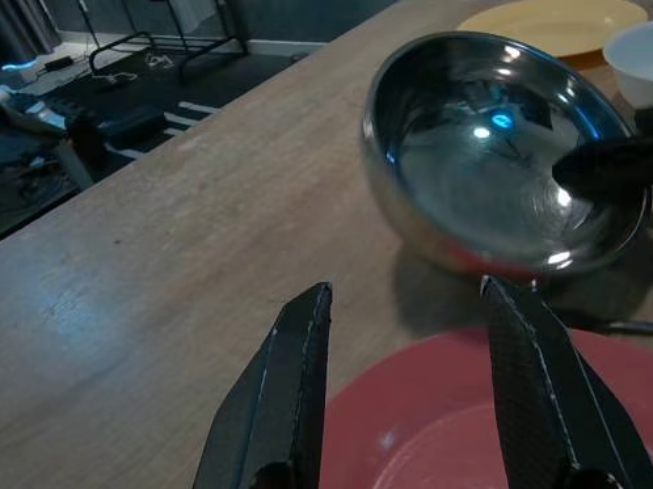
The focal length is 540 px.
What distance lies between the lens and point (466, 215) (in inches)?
11.30

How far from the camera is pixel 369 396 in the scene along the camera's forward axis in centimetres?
23.9

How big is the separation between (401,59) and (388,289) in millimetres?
131

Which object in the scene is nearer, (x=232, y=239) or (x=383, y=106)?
(x=383, y=106)

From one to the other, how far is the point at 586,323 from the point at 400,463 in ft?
0.404

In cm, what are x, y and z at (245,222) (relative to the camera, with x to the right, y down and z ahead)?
(-6.0, -1.7, 41.0)

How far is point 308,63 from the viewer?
0.689 metres

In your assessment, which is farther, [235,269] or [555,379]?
[235,269]

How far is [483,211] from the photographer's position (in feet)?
0.948

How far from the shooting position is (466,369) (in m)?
0.239

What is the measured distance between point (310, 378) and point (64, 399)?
0.271m

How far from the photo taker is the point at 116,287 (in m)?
0.376

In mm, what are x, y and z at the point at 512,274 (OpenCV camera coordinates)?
(88, 14, 251)

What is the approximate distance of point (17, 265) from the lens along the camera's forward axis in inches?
16.69

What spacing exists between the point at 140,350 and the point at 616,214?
27.6 cm

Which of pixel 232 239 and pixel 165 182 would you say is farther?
pixel 165 182

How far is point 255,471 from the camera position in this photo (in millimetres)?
66
